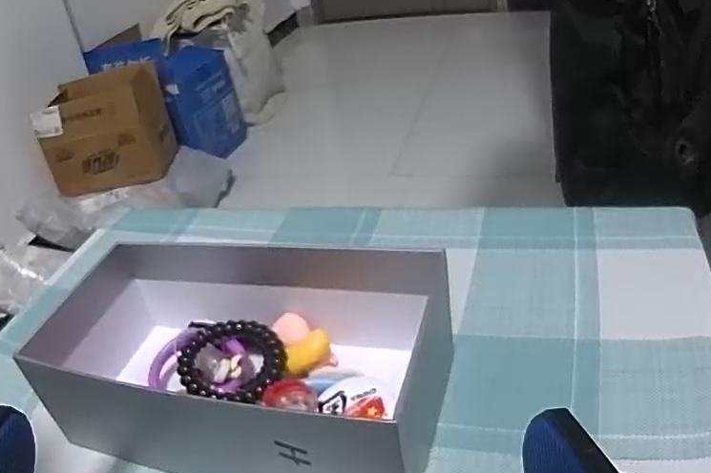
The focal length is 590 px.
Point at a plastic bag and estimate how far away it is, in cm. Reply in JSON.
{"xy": [200, 178], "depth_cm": 130.7}
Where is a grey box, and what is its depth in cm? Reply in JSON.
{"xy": [381, 303], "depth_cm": 27.4}
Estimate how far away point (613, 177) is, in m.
0.456
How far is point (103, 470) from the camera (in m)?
0.262
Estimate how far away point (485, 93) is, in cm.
157.5
